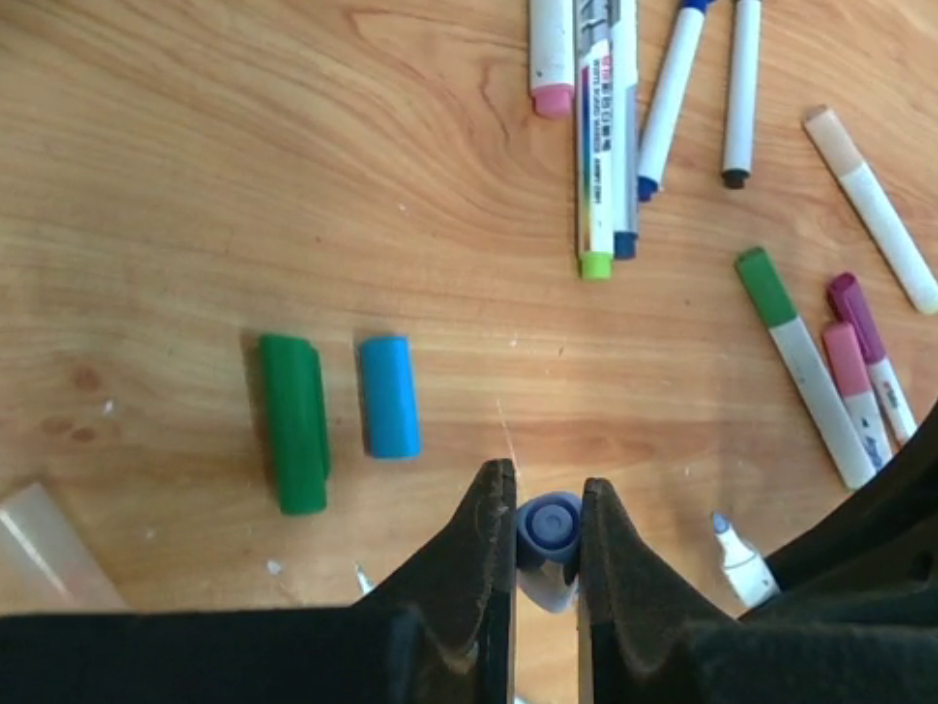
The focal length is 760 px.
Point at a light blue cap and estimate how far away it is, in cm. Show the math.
Position in the image: (387, 395)
Opposite edges: (383, 336), (394, 459)
Size in pixels = sqrt((394 - 383)**2 + (459 - 336)**2) = 123 px
Physical size ~ 3.1 cm
Distance from the camera = focal length * physical size / size in pixels = 760 * 3.1 / 123 = 19.2 cm
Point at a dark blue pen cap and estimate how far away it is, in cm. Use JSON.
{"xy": [548, 530], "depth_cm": 13.3}
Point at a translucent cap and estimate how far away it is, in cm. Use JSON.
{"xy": [41, 542], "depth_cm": 14.5}
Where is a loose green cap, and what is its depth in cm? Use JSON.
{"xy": [291, 420], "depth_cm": 17.2}
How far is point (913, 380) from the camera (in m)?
0.366
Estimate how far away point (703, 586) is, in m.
0.271
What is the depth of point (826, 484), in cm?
32.0
